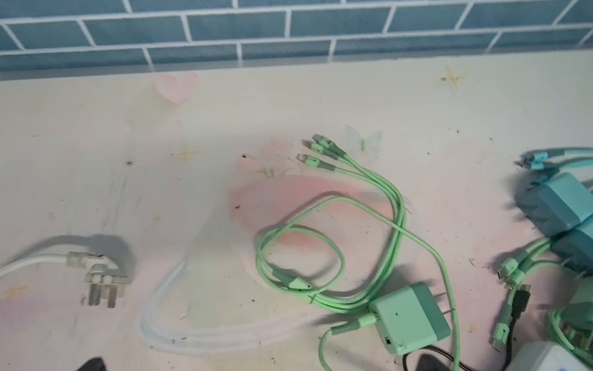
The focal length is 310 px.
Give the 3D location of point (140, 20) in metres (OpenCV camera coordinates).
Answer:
(-0.191, -0.187, 0.358)

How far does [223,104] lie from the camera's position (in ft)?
1.191

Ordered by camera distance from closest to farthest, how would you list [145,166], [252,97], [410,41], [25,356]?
[25,356], [145,166], [252,97], [410,41]

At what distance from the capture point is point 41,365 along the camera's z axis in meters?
0.232

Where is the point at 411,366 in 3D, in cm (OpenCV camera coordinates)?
(9.1, 13.7, 26.4)

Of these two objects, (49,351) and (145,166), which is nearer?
(49,351)

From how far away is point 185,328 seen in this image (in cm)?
25.6

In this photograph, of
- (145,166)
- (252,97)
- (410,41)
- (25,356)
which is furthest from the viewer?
(410,41)

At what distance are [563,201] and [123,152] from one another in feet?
1.420

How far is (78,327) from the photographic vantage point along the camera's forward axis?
0.247 meters

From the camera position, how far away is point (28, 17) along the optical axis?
333 mm

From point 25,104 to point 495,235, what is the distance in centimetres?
53.5

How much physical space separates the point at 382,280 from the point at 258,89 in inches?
9.55

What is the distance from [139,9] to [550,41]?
0.537 metres

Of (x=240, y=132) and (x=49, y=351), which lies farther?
(x=240, y=132)

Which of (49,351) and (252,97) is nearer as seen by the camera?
(49,351)

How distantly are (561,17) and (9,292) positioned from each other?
68.1 centimetres

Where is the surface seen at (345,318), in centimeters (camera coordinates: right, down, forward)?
(4.0, 10.8, 27.4)

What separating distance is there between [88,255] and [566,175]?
450mm

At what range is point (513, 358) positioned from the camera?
27.7 cm

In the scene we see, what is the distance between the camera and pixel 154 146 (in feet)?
1.086

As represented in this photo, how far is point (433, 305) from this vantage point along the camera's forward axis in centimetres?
26.1

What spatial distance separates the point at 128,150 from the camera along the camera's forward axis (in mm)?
326
